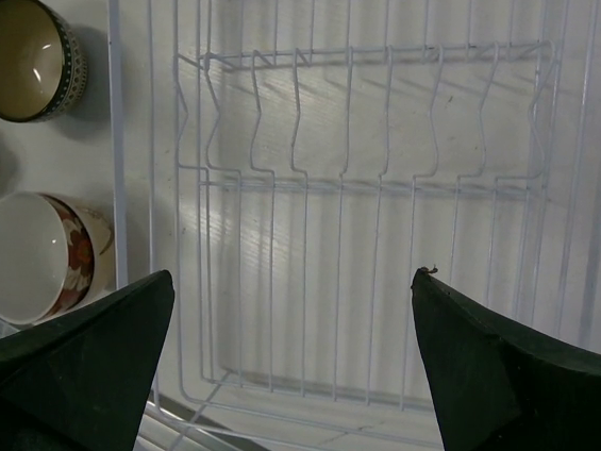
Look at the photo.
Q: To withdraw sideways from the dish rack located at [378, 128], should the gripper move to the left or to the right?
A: left
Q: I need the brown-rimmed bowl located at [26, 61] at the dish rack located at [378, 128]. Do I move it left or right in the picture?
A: right
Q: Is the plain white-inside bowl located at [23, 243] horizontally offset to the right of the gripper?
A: no
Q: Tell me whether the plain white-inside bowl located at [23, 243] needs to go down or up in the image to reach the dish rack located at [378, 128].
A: up
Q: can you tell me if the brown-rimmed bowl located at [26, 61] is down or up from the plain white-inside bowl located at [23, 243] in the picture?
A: up
